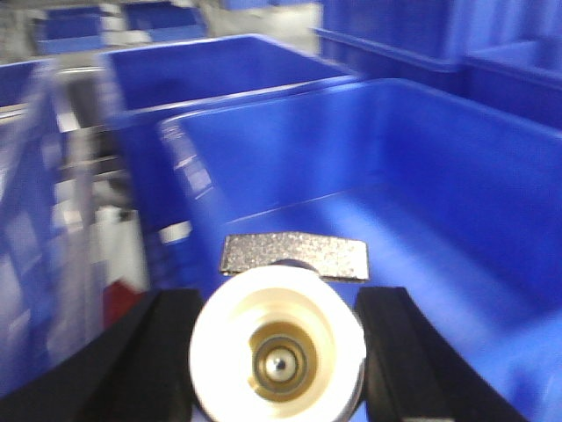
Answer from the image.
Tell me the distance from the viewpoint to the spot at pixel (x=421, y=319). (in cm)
9.2 cm
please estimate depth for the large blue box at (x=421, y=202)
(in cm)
58.9 cm
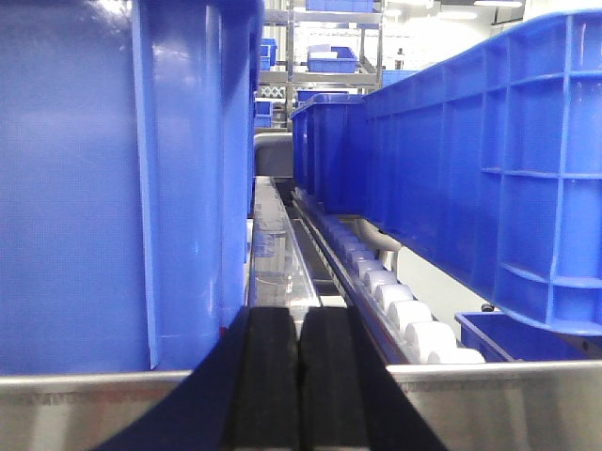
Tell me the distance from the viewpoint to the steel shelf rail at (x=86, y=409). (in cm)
20.5 cm
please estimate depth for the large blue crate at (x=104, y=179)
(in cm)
17.8 cm
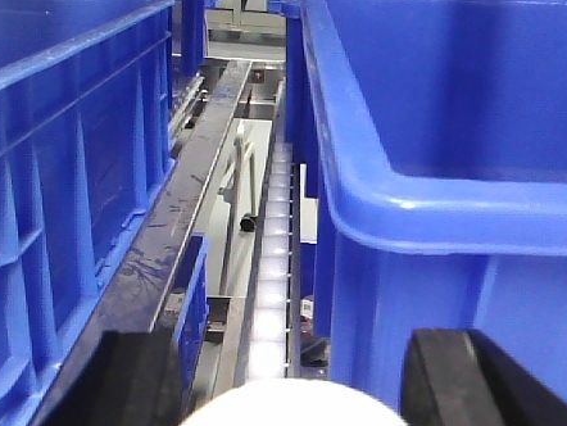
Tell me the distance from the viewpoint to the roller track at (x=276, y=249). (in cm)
49.5 cm
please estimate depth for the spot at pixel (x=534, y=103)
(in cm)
61.3 cm
